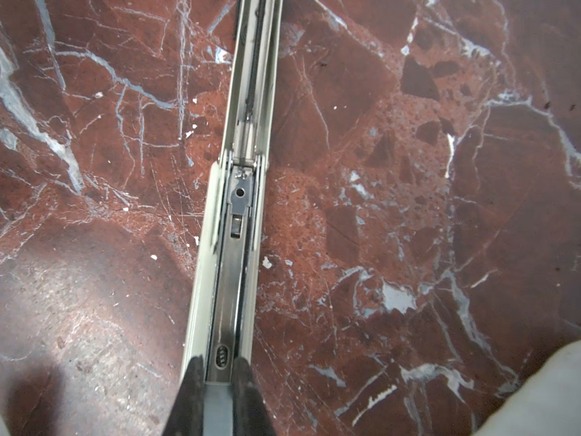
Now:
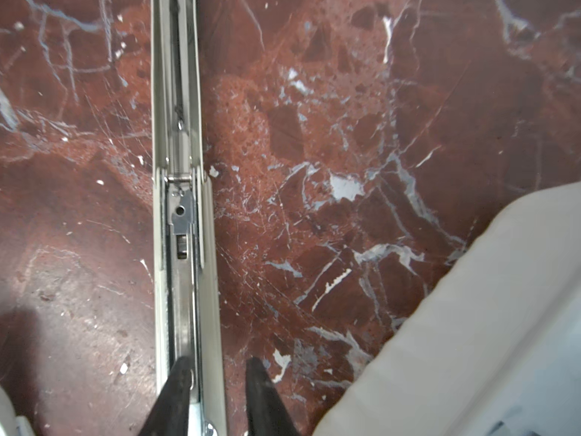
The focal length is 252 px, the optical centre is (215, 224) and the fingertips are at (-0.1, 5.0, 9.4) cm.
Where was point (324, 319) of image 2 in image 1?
out of view
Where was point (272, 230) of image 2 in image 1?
[319, 332]
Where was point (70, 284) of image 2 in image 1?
[109, 358]
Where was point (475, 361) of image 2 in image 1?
out of view
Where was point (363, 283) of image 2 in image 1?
[408, 404]
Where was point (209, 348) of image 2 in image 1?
out of view
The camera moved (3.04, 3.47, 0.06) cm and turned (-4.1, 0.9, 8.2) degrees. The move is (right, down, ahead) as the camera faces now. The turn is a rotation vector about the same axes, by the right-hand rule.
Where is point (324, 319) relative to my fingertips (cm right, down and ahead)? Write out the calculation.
In image 1: out of view, so can't triangulate
Depth ~ 14.4 cm
Right of the camera ~ 6.2 cm
Down from the camera ~ 5.0 cm
From the fingertips = (right, down, depth) - fingertips = (6.2, 5.0, 14.4) - (-0.1, 5.0, 9.4) = (6.3, 0.0, 5.0) cm
Between the fingers? no
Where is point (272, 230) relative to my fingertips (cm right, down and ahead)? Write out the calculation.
In image 1: (319, 332)
Lens distortion: small, but non-square pixels can throw off triangulation
Depth ~ 14.6 cm
Right of the camera = (x - centre x) * depth / focal length = (272 - 215) * 14.6 / 252 = 3.3 cm
Down from the camera = (y - centre y) * depth / focal length = (230 - 224) * 14.6 / 252 = 0.3 cm
From the fingertips = (right, down, depth) - fingertips = (3.3, 0.3, 14.6) - (-0.1, 5.0, 9.4) = (3.4, -4.7, 5.2) cm
Between the fingers? no
